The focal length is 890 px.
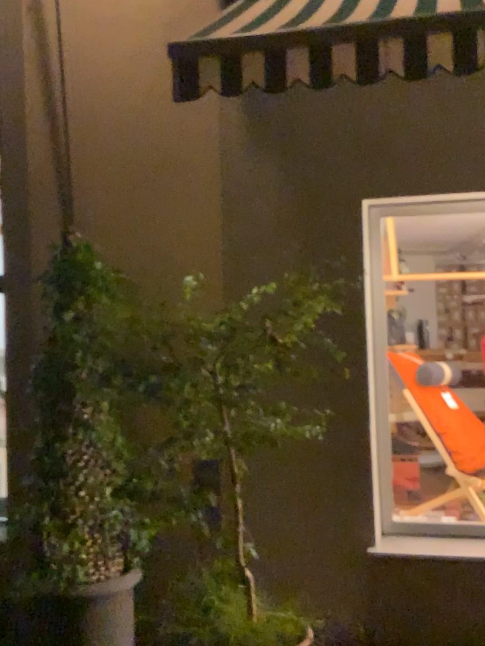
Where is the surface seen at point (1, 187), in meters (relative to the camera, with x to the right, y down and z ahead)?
(-1.32, -0.74, 4.84)

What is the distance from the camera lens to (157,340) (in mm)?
3755

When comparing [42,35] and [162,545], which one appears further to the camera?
[42,35]

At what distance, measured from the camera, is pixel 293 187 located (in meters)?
4.53

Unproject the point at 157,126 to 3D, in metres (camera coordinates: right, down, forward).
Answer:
(-0.45, -1.04, 4.65)

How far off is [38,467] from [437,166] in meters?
2.46

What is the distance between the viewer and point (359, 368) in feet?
15.1

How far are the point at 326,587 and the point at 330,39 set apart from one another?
273cm

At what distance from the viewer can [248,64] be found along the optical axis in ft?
10.6

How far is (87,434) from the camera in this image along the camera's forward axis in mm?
4004

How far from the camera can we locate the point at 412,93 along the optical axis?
434cm

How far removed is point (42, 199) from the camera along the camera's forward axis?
4.78m

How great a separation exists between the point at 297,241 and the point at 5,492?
2.08 m

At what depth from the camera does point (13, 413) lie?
15.8 feet

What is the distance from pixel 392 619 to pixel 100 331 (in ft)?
6.69

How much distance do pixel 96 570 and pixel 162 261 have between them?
5.21 ft

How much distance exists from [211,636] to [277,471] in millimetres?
1112

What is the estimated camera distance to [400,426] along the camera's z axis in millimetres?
4780

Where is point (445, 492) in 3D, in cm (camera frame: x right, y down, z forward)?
(110, 91, 482)
